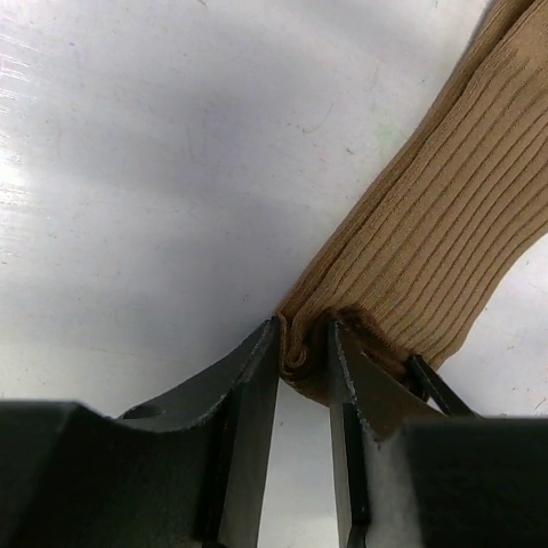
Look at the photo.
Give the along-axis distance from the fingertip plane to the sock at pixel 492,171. 4.9 centimetres.
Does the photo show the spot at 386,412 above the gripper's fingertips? No.
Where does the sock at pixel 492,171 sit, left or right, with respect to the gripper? Right.
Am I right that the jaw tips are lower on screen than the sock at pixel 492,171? Yes.
